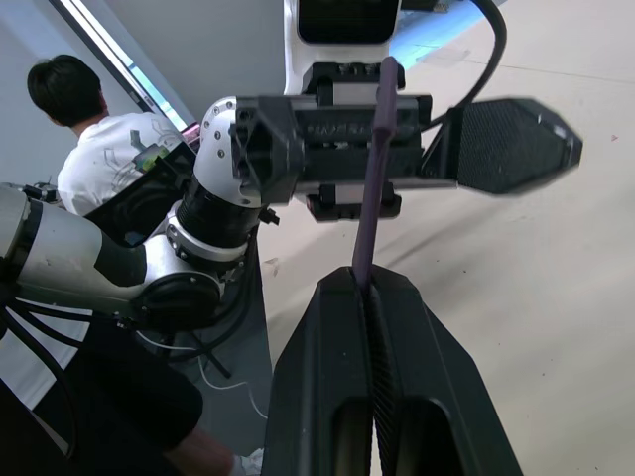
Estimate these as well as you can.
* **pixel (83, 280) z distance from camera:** 27 cm.
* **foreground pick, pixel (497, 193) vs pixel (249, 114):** Pixel (497, 193).
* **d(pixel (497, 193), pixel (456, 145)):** 3 cm.
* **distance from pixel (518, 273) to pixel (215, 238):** 21 cm.
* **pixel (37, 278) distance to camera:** 25 cm.
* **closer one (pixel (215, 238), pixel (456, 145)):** Pixel (456, 145).
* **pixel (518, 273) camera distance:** 26 cm.
